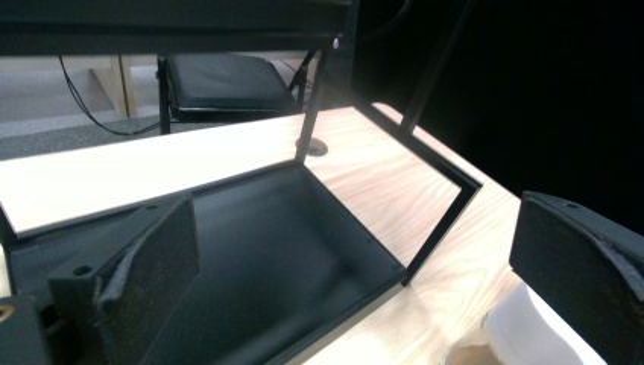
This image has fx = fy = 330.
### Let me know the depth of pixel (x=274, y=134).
47.5 cm

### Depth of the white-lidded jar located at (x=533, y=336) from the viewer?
17.5 cm

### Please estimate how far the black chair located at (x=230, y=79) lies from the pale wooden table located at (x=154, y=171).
68.0 cm

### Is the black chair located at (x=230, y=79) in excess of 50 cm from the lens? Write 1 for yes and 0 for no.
1

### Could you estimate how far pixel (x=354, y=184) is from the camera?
41.8 cm

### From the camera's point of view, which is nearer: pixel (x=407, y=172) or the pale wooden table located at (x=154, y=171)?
the pale wooden table located at (x=154, y=171)

